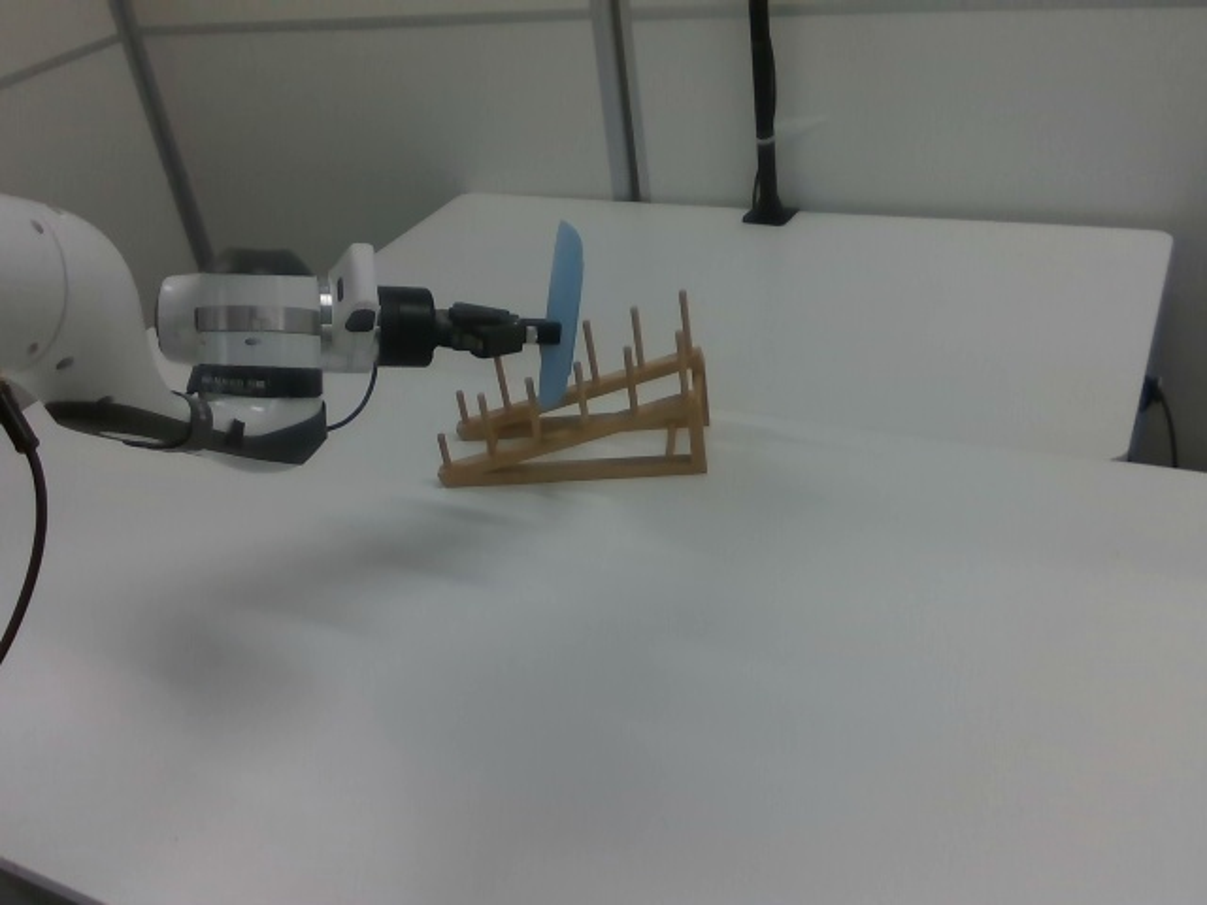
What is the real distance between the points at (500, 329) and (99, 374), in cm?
39.6
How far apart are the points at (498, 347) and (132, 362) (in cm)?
37.1
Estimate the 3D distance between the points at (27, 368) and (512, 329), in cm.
45.6
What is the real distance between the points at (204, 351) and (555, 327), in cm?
33.6
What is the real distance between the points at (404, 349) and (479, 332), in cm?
7.2
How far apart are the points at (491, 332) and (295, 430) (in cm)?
21.0
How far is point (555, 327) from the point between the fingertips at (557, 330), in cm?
1.5
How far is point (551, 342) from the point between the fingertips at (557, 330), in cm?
1.5
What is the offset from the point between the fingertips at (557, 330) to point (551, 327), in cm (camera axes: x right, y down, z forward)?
-0.5, -0.2, -1.6
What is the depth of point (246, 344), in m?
0.899
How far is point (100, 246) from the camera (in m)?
0.718
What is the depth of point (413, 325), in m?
1.038
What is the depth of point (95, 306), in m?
0.705
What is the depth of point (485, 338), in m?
1.036
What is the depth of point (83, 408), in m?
0.749
